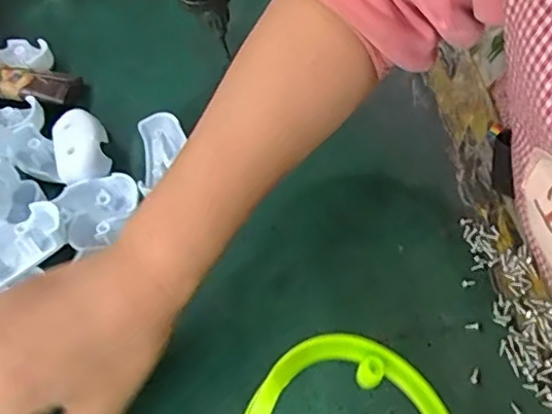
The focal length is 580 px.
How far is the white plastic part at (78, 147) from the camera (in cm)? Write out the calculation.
Opposite edges: (73, 109), (87, 181)
True size ≈ 5.2 cm
Apparent size = √((87 − 73)² + (181 − 109)²) = 73 px
Depth = focal length × true size / apparent size = 580 × 5.2 / 73 = 41.3 cm
